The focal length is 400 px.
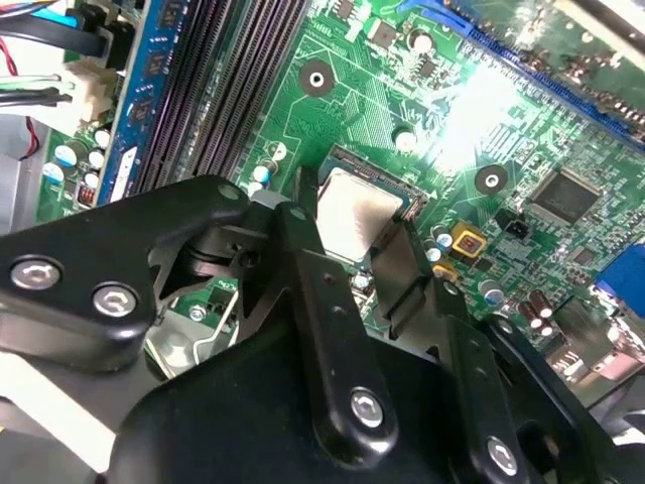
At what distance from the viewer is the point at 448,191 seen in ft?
0.505

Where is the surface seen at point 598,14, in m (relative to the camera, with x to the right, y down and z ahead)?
(0.045, -0.036, 0.064)

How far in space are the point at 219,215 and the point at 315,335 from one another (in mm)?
44

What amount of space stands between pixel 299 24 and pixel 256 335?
0.102m

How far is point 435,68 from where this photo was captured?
0.133 meters

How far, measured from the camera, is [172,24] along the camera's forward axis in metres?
0.116

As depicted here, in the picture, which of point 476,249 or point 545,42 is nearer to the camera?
point 545,42

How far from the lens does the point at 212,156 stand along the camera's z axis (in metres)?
0.148

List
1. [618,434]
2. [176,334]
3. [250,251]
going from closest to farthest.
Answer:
1. [250,251]
2. [618,434]
3. [176,334]

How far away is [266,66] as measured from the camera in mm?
133

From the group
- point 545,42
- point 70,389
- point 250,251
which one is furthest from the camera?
point 250,251

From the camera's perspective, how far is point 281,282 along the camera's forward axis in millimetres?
94

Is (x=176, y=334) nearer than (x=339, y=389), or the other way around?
(x=339, y=389)

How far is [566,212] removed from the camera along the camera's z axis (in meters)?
0.156

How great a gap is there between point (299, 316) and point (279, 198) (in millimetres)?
58

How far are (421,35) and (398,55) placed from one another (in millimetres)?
12

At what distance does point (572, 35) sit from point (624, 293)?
127 mm

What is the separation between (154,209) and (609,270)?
0.578 ft

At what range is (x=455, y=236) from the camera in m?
0.158

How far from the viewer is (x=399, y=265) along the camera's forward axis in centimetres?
14.1

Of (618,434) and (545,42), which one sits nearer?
(545,42)

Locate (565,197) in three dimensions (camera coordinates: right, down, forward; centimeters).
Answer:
(9.4, -1.6, 15.3)

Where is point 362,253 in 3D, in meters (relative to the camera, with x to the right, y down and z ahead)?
(0.016, 0.006, 0.162)
